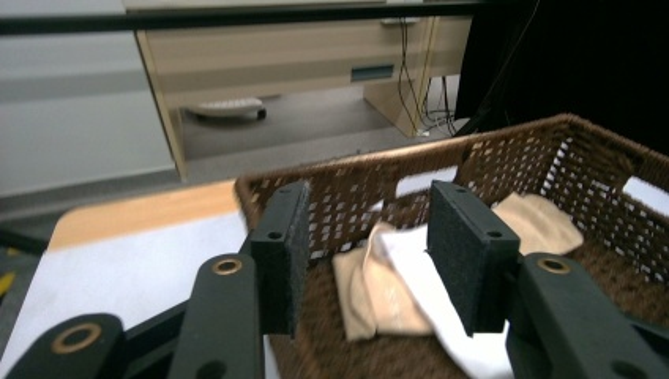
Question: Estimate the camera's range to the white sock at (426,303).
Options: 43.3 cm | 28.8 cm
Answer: 28.8 cm

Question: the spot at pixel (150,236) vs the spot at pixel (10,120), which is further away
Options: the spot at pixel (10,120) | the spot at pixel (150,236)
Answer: the spot at pixel (10,120)

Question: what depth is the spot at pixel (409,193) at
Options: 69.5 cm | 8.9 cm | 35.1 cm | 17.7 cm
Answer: 35.1 cm

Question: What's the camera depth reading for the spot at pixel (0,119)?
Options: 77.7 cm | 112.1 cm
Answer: 112.1 cm

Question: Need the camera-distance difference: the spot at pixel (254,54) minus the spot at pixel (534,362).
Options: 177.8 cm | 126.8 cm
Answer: 126.8 cm

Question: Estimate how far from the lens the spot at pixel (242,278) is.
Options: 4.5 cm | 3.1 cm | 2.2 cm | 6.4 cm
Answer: 6.4 cm

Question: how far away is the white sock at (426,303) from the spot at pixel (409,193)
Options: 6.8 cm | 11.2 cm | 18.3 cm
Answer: 11.2 cm

